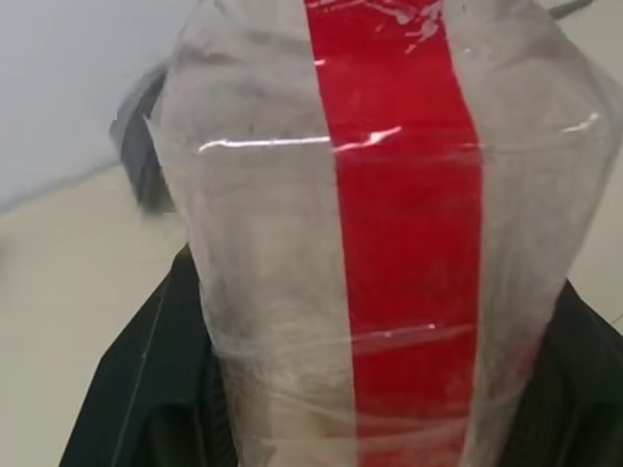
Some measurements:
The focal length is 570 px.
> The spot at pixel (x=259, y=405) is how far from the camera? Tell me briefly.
2.6 inches or so.
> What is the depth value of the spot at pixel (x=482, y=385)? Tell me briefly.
Roughly 2.5 inches from the viewpoint.
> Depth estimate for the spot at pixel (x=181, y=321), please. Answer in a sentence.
The camera is 2.7 inches from the spot at pixel (x=181, y=321).
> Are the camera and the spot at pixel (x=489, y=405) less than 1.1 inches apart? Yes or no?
No.
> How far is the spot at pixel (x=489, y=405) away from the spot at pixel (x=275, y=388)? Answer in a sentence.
They're about 0.9 inches apart.
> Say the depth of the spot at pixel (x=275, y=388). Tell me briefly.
2.5 inches from the camera.
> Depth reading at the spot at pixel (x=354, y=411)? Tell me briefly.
2.5 inches from the camera.
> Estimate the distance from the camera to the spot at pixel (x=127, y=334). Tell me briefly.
Roughly 2.7 inches.
